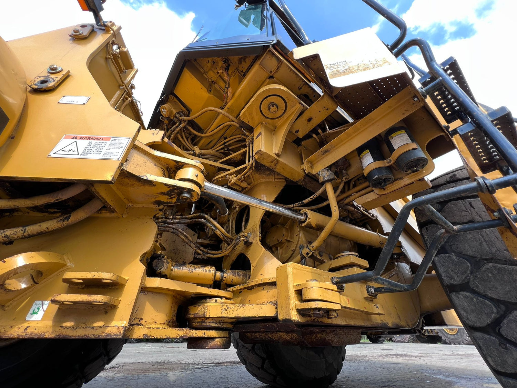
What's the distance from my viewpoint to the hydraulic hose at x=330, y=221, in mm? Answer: 1465 mm
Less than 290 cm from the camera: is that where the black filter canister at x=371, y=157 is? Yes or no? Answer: Yes
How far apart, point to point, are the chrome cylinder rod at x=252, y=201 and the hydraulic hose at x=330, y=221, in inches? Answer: 16.1 in
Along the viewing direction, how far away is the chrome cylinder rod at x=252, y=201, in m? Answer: 1.477 m
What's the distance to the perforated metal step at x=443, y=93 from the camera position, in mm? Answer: 1369 mm
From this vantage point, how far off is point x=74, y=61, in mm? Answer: 1385 mm
